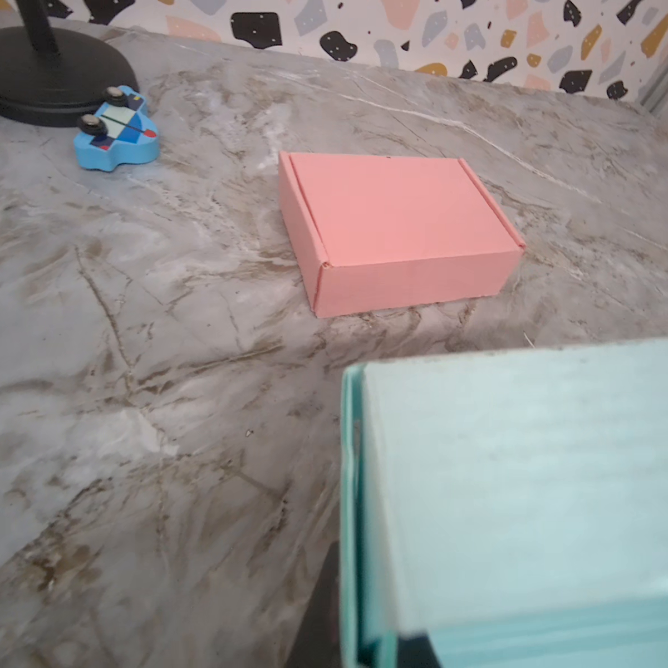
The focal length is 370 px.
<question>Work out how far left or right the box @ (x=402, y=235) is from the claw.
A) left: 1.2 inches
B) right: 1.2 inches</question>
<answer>B) right: 1.2 inches</answer>
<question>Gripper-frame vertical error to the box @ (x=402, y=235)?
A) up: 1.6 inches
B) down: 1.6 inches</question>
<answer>A) up: 1.6 inches</answer>
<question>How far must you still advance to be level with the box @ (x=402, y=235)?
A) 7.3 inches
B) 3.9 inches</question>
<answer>A) 7.3 inches</answer>
